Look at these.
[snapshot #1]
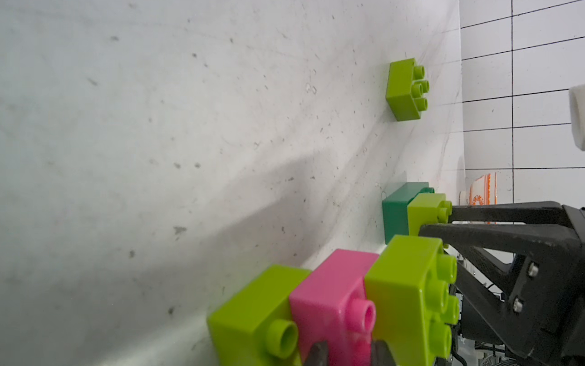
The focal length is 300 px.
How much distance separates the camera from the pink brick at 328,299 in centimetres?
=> 9.1
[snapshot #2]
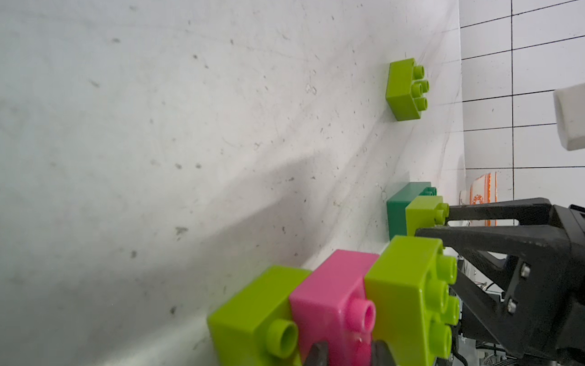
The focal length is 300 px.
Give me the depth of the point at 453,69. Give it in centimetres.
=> 49.3
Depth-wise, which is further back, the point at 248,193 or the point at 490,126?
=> point at 490,126
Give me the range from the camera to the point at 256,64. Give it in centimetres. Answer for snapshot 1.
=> 11.2
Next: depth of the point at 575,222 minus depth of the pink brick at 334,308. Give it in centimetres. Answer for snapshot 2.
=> 6.6
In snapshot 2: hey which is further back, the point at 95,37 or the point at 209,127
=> point at 209,127
